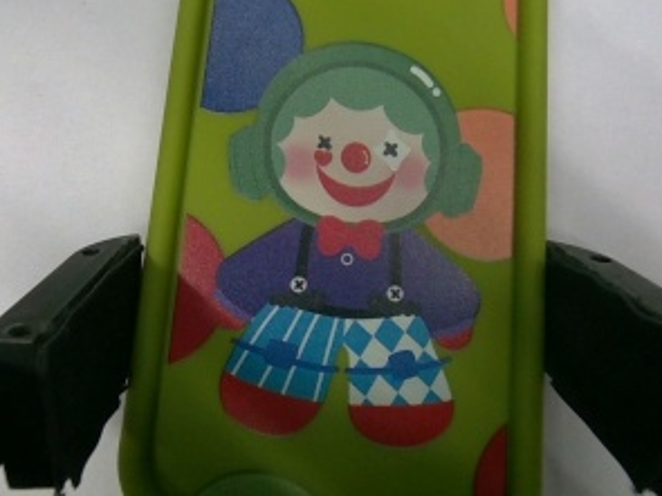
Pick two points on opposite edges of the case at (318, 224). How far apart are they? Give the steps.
Actual span: about 6.5 cm
Edge pixels: (150, 224), (541, 226)
Apparent span = sqrt((541 - 150)^2 + (226 - 224)^2) = 391 px
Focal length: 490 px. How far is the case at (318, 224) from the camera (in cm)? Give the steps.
Distance from the camera = focal length * actual span / apparent span = 490 * 6.5 / 391 = 8.1 cm
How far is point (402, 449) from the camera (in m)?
0.076
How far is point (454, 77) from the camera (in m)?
0.085
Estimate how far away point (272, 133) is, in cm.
8.5
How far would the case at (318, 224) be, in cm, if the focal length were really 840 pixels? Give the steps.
Distance from the camera = focal length * actual span / apparent span = 840 * 6.5 / 391 = 14.0 cm
